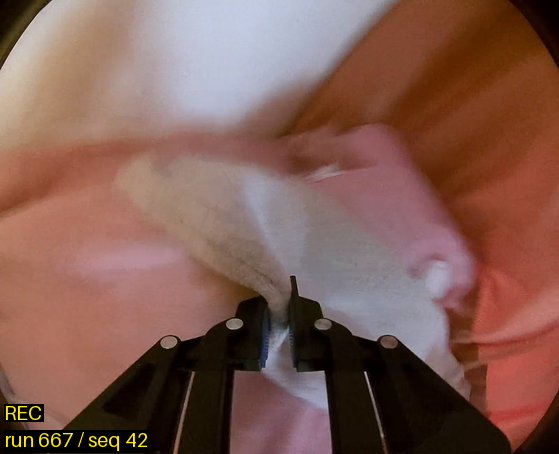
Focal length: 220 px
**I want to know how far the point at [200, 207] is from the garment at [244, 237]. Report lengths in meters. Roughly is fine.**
0.03 meters

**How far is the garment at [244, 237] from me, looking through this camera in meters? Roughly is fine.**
0.12 meters

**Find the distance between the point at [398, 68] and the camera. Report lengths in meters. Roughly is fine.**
0.13 meters

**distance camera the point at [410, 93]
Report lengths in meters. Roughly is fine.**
0.14 meters

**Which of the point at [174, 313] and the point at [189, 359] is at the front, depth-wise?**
the point at [189, 359]

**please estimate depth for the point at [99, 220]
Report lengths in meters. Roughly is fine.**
0.10 meters

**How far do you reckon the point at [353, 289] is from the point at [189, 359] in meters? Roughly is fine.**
0.10 meters

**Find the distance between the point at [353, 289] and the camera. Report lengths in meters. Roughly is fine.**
0.13 meters

